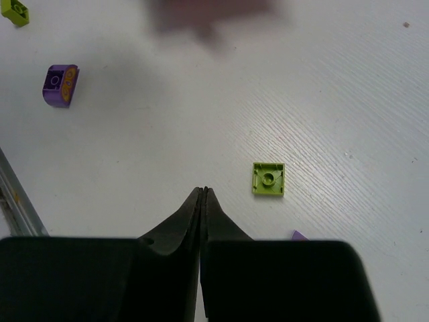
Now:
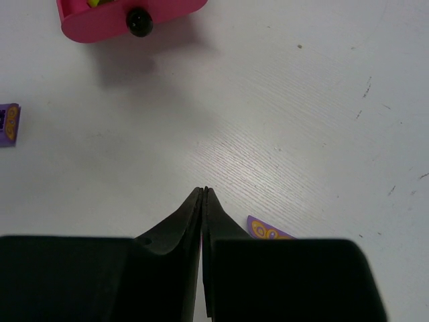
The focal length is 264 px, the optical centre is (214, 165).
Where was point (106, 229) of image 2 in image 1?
[138, 209]
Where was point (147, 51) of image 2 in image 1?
[212, 19]
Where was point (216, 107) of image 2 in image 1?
[280, 93]
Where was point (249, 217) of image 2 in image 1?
[295, 232]
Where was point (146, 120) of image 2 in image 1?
[197, 98]
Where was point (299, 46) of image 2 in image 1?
[406, 24]
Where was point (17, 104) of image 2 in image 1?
[76, 66]
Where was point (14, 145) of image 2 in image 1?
[68, 108]
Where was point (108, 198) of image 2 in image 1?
[145, 177]
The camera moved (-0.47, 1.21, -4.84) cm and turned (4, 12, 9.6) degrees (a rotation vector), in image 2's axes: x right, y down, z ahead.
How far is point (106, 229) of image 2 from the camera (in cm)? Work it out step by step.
Same point in image 1: (138, 209)
Lens distortion: small
Corrected for the turn = (138, 209) rotated by (-4, -12, -9.6) degrees = (83, 251)
Disparity in x = 83 - 106 = -23 px
Pixels from centre = 83 - 214 = -131 px
Depth = (focal length * move right - pixels from centre * move ahead) / disparity = (264 * (-0.47) - (-131) * (-4.84)) / (-23) = (-124.08 - 634.04) / (-23) = -758.12 / (-23) = 33.0 cm
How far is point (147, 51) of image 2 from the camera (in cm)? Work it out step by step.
Same point in image 1: (212, 19)
Lens distortion: small
Corrected for the turn = (212, 19) rotated by (-4, -12, -9.6) degrees = (134, 45)
Disparity in x = 134 - 147 = -13 px
Pixels from centre = 134 - 214 = -80 px
Depth = (focal length * move right - pixels from centre * move ahead) / disparity = (264 * (-0.47) - (-80) * (-4.84)) / (-13) = (-124.08 - 387.2) / (-13) = -511.28 / (-13) = 39.3 cm
